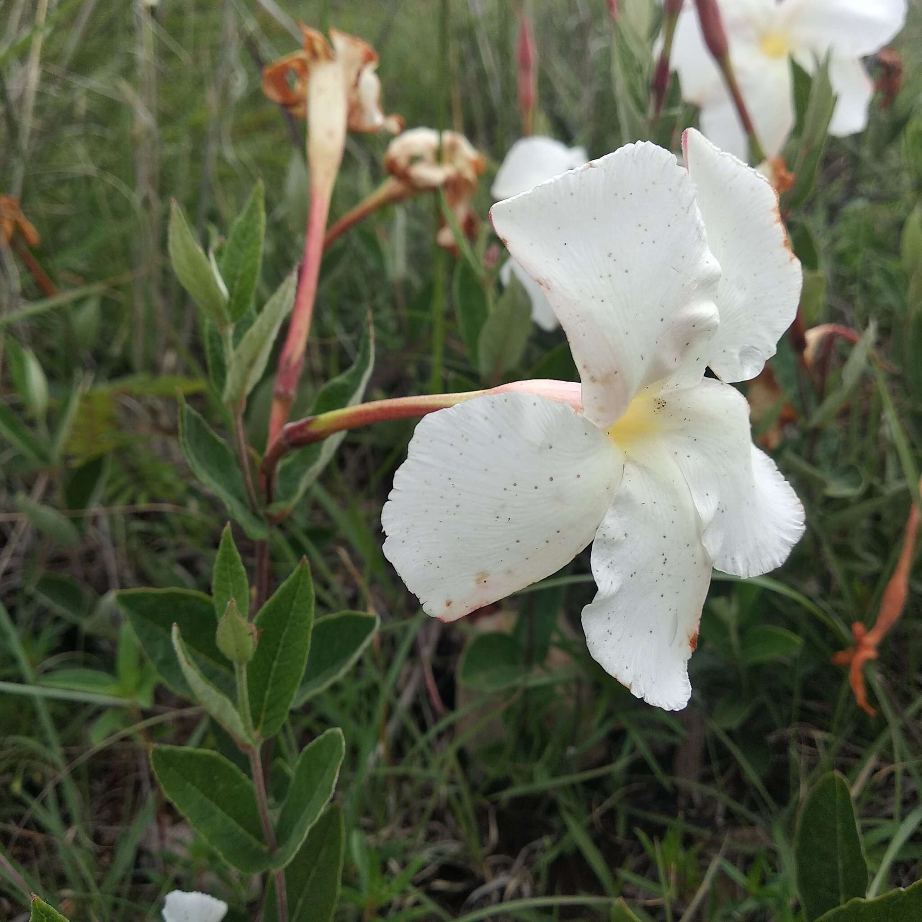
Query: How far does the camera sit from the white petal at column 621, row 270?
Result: 21.5 cm.
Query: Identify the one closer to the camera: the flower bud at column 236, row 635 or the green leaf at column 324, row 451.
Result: The flower bud.
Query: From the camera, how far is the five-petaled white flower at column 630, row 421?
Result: 23.0 cm.
